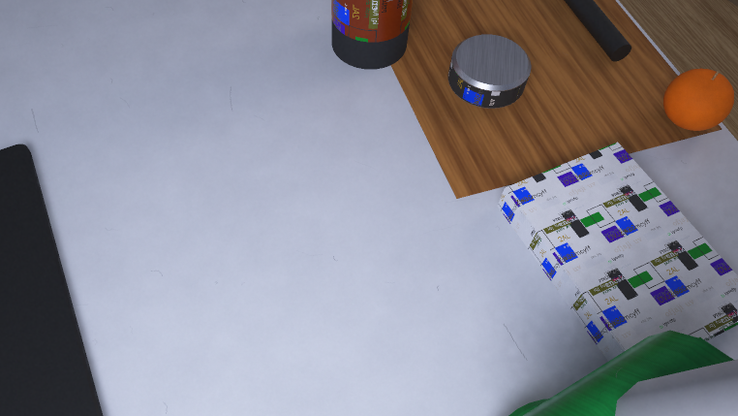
Tell me which of the book at column 624, row 253 and the can at column 489, row 71 sits nearer to the lens. Tell me briefly. Answer: Going with the book.
Tell me which of pixel column 665, row 172 and pixel column 391, row 318 sits nearer to the lens. Tell me briefly. Answer: Going with pixel column 391, row 318.
Tell me which of pixel column 645, row 190 and pixel column 84, row 402 sits nearer to the lens. Tell me briefly. Answer: Going with pixel column 84, row 402.
Need depth of pixel column 625, row 277 from the camera. (Unit: m) Answer in a sentence. Answer: Its depth is about 0.539 m.
Compute the depth of pixel column 90, row 386 in camera coordinates. (Unit: m) Tell me briefly. Answer: 0.483 m from the camera.
Can you estimate how far pixel column 645, row 190 is from the book at column 624, row 253? (Unit: m) Tell me briefly. Answer: Close to 0.077 m.
